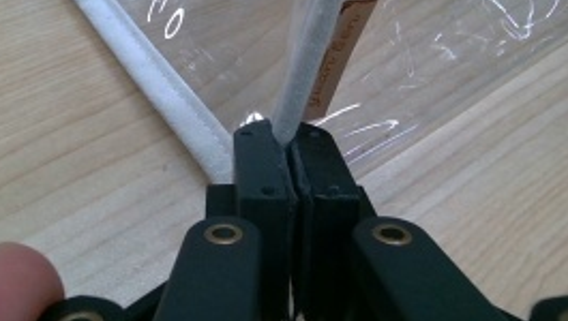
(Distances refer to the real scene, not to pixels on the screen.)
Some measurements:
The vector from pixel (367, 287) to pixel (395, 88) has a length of 0.093 m.
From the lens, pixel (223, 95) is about 0.138 m away.
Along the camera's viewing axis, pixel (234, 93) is 0.139 m out.
